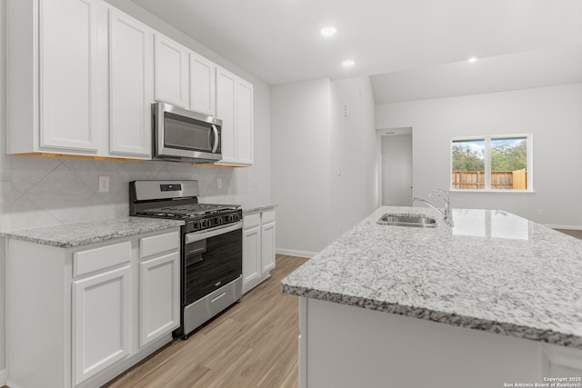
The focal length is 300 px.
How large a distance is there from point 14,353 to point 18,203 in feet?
2.73

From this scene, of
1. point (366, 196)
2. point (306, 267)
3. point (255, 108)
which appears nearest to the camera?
point (306, 267)

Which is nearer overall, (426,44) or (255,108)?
(426,44)

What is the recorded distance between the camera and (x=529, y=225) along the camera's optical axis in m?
1.94

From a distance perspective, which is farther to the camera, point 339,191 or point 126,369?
point 339,191

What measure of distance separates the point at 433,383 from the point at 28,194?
223cm

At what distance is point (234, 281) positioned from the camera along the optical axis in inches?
107

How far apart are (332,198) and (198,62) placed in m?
2.60

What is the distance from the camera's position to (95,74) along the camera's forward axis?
1836 mm

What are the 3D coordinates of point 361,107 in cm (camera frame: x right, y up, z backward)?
(146, 179, -631)

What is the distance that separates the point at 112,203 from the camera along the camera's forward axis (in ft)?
7.50

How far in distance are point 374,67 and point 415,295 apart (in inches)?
149

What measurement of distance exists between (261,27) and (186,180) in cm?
163

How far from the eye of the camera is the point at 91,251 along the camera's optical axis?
61.9 inches

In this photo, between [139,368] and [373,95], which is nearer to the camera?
[139,368]

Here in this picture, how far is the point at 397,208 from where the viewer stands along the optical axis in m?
3.06

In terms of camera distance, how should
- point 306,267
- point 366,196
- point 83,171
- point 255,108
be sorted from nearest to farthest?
point 306,267 → point 83,171 → point 255,108 → point 366,196

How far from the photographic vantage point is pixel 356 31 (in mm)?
2996

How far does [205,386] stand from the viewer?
1715 mm

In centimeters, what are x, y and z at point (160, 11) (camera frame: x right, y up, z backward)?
(-113, 159, -264)

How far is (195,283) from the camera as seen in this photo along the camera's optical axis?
7.38 feet

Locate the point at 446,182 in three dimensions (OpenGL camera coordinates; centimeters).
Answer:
(380, 29, -743)

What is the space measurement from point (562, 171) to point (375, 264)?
7720 mm
